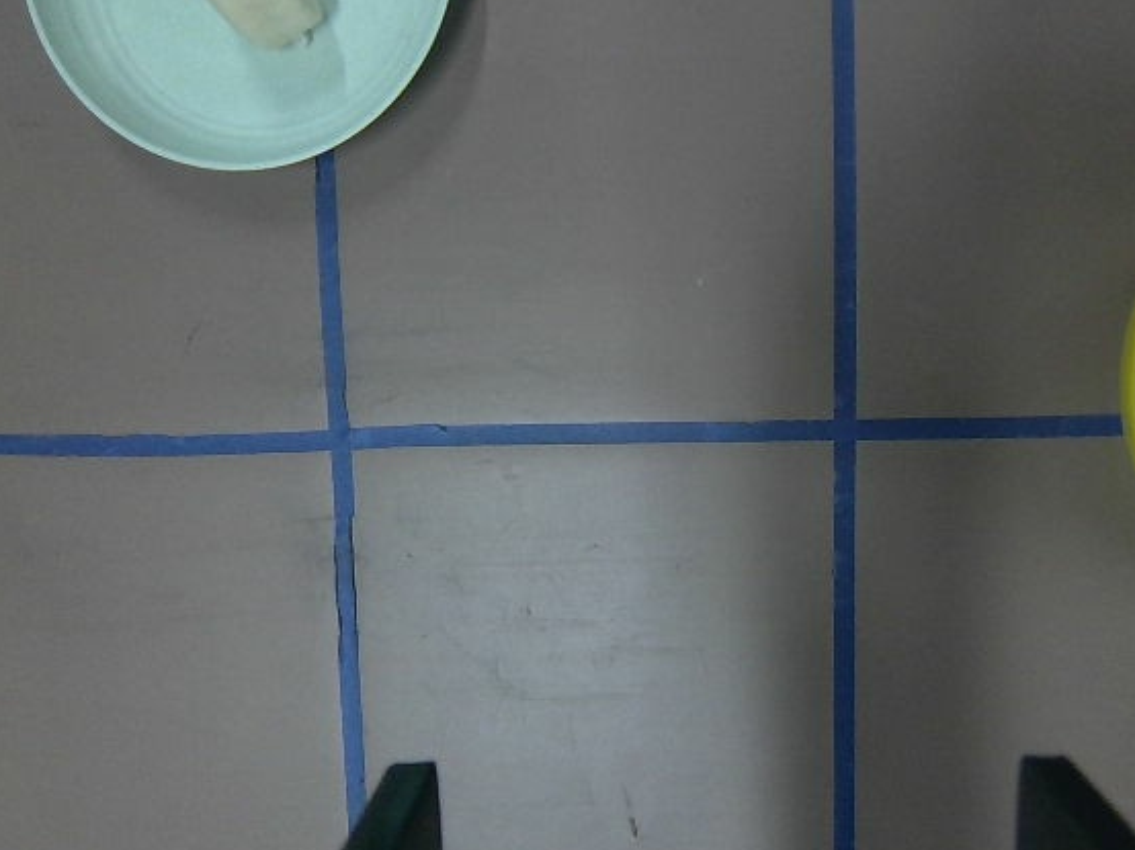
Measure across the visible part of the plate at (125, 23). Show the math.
True span ≈ 16.9 cm
Edge pixels: (52, 58), (423, 58)
Span in the image = 423 - 52 = 371 px
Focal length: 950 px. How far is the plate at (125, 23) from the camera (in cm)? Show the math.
Depth = focal length × true span / span in the image = 950 × 16.9 / 371 = 43.3 cm
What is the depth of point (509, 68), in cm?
43.9
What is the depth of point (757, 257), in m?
0.440
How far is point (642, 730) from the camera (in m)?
0.463
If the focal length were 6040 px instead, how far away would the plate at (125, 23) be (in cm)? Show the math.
Depth = focal length × true span / span in the image = 6040 × 16.9 / 371 = 275.1 cm
